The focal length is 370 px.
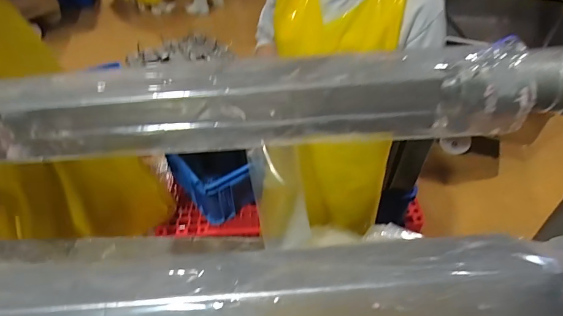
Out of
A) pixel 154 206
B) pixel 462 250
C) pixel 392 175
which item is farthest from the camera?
pixel 154 206

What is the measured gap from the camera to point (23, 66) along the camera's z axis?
3.250ft

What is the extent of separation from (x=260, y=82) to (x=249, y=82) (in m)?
0.014

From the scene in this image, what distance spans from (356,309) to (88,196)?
130.6cm

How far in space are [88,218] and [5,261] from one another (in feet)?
1.374

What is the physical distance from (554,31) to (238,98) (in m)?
2.161

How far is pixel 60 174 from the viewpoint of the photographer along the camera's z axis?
1.207 m

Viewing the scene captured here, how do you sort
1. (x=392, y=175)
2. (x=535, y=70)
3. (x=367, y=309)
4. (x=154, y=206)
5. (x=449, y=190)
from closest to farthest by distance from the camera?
(x=367, y=309)
(x=535, y=70)
(x=392, y=175)
(x=154, y=206)
(x=449, y=190)

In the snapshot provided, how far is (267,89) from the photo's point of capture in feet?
1.491

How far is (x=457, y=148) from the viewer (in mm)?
2118

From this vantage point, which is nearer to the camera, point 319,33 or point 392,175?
point 319,33

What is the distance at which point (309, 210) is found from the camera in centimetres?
105.3

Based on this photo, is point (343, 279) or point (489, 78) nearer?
point (343, 279)

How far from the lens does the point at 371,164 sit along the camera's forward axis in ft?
3.297

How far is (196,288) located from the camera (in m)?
0.270

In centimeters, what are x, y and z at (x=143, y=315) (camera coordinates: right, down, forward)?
(-9.8, 11.3, 26.2)

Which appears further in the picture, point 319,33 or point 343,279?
point 319,33

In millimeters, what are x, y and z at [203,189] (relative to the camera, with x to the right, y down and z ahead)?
(-320, 132, 1539)

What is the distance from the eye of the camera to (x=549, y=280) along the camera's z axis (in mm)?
255

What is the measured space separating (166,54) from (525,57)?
1.359 metres

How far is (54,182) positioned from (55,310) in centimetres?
111.3

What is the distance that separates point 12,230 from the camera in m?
1.238

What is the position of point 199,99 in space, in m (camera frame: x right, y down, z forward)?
(-0.098, -0.069, 0.450)
